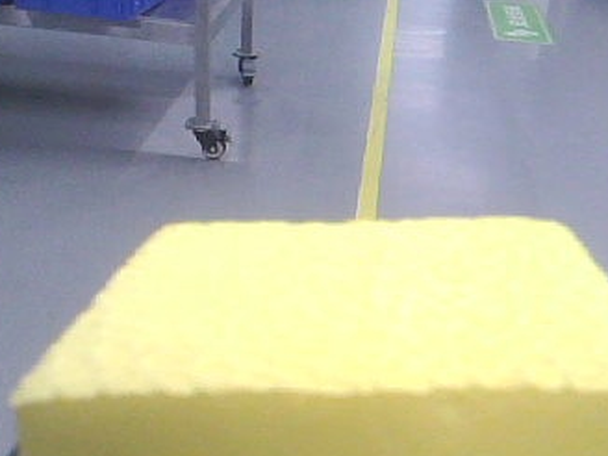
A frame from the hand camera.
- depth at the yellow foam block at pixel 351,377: 0.07 m
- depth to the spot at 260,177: 2.57 m
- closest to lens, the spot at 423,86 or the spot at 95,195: the spot at 95,195
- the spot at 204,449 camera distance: 0.07 m
